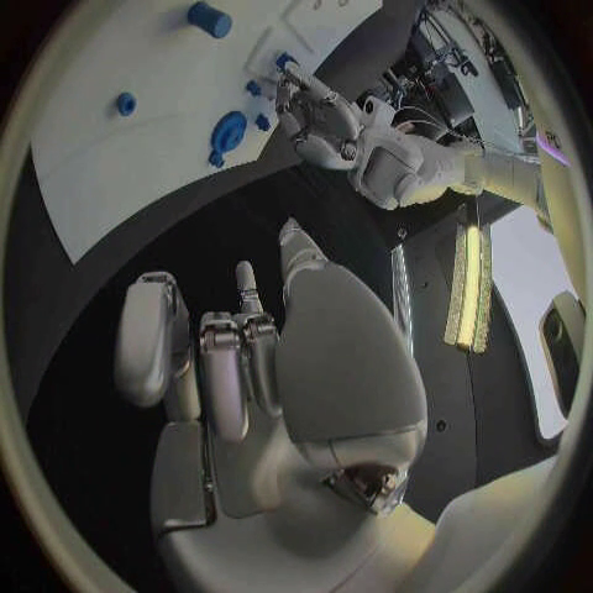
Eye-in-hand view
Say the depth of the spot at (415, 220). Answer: The spot at (415, 220) is at a depth of 83.4 in.
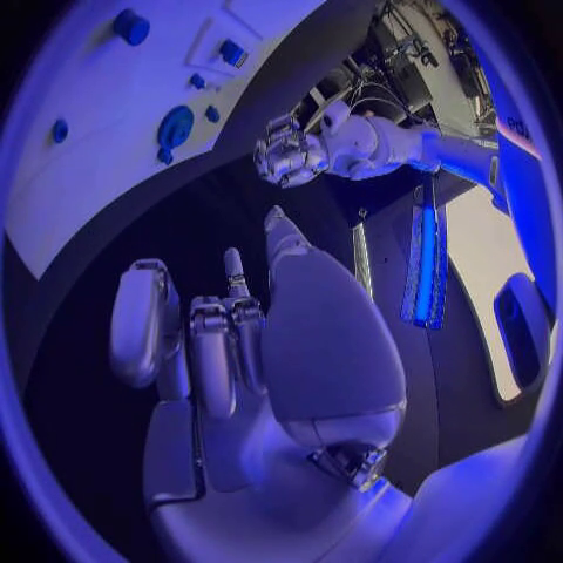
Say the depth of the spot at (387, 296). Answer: The spot at (387, 296) is at a depth of 66.9 in.
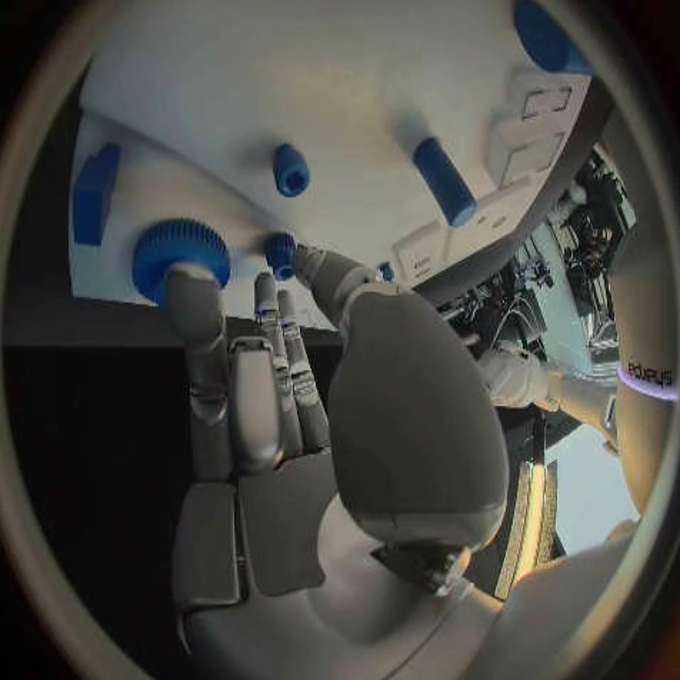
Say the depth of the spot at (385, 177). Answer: The spot at (385, 177) is at a depth of 3.7 in.
